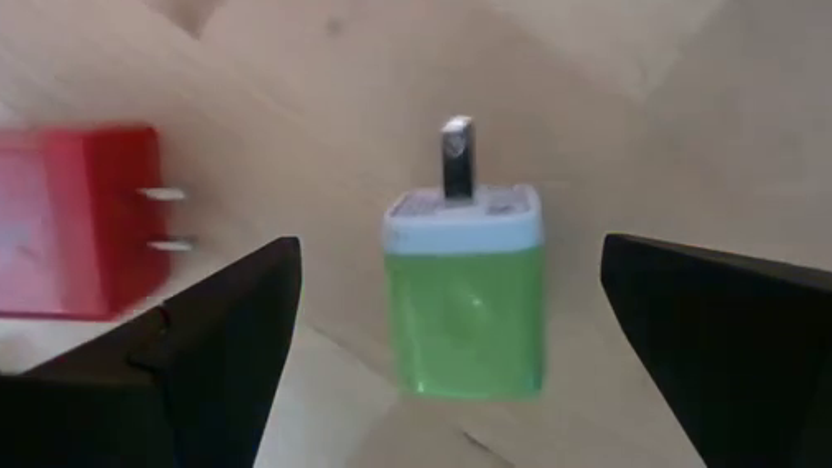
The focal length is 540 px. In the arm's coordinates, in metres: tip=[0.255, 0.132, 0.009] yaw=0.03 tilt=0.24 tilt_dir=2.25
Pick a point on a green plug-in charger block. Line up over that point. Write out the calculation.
Green plug-in charger block: at (463, 292)
Going straight down, the gripper lands at: (462, 262)
Offset right in the picture ≈ 0.001 m
Offset up in the picture ≈ -0.004 m
Picture right, in the arm's axes = (cos(yaw), sin(yaw)) = (cos(0.03), sin(0.03)) = (1.000, 0.030)
Picture up, in the arm's axes = (-sin(yaw), cos(yaw)) = (-0.030, 1.000)
Move = offset right × picture right + offset up × picture up = 0.001 × (1.000, 0.030) + (-0.004) × (-0.030, 1.000) = (0.001, -0.004) m
Target = tip + move = (0.255, 0.132) + (0.001, -0.004) = (0.256, 0.128) m
Distance to move = √(0.001² + (-0.004)²) = 0.004 m
Already lined up (within 0.02 m)? 0.004 < 0.02, so yes
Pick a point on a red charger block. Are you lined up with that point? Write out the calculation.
Red charger block: at (17, 244)
Going straight down, the gripper lands at: (462, 262)
Offset right in the picture ≈ -0.098 m
Offset up in the picture ≈ 0.001 m
Picture right, in the arm's axes = (cos(yaw), sin(yaw)) = (cos(0.03), sin(0.03)) = (1.000, 0.030)
Picture up, in the arm's axes = (-sin(yaw), cos(yaw)) = (-0.030, 1.000)
Move = offset right × picture right + offset up × picture up = -0.098 × (1.000, 0.030) + 0.001 × (-0.030, 1.000) = (-0.098, -0.002) m
Target = tip + move = (0.255, 0.132) + (-0.098, -0.002) = (0.157, 0.130) m
Distance to move = √((-0.098)² + (-0.002)²) = 0.098 m
Lined up (within 0.02 m)? 0.098 ≥ 0.02, so no
